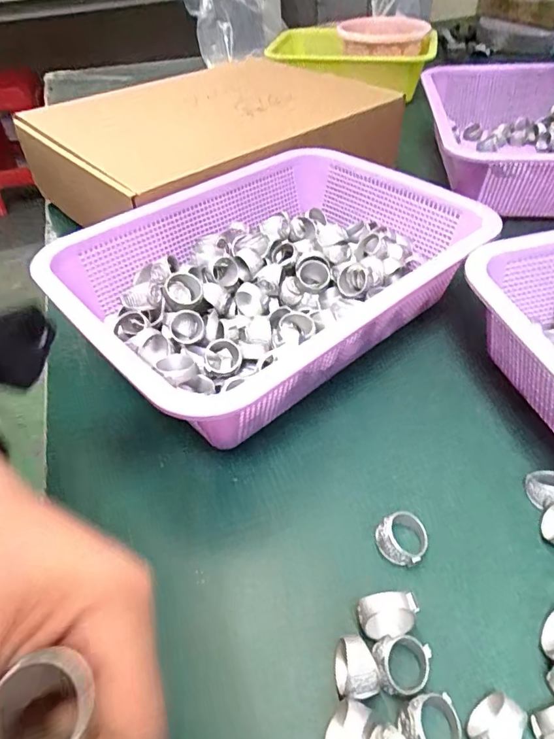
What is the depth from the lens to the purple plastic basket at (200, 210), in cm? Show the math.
Edges: (155, 408), (453, 192)
Physical span across the line of sight ~ 29.6 cm
Span in pixels = sqrt((453 - 155)**2 + (408 - 192)**2) = 368 px
Focal length ~ 490 px
Distance from the camera = focal length * physical span / span in pixels = 490 * 29.6 / 368 = 39.4 cm
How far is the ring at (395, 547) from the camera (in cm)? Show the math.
Edges: (401, 511), (401, 567)
Physical span across the line of sight ~ 3.1 cm
Span in pixels = 567 - 511 = 56 px
Distance from the camera = focal length * physical span / span in pixels = 490 * 3.1 / 56 = 27.1 cm
